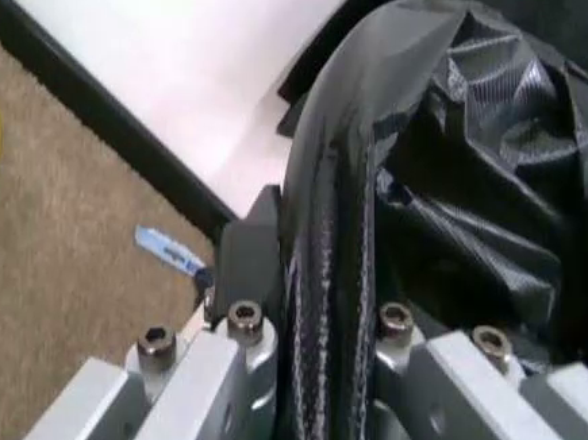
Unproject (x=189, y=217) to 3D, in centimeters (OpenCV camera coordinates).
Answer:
(-13.5, -0.2, 56.0)

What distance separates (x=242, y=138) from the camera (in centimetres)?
49.3

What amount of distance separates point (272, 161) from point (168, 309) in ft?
0.59

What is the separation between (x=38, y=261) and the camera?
0.41 metres

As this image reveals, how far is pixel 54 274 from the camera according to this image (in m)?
0.42

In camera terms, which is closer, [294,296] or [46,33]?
[294,296]

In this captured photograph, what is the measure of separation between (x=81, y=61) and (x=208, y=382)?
1.521 ft

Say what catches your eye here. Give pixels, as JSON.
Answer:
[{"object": "black film", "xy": [333, 294]}]

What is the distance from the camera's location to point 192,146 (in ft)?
1.66

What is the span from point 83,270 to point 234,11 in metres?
0.25

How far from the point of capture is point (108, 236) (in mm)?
474

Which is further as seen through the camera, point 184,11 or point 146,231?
point 146,231

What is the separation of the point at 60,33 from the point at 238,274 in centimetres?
43.8

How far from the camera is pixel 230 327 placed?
0.09 m

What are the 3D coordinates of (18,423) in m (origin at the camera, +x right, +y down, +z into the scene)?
(-0.237, 0.132, 0.356)

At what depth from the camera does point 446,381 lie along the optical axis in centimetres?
7.5

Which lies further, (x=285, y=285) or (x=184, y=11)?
(x=184, y=11)

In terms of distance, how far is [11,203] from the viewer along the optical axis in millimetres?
405
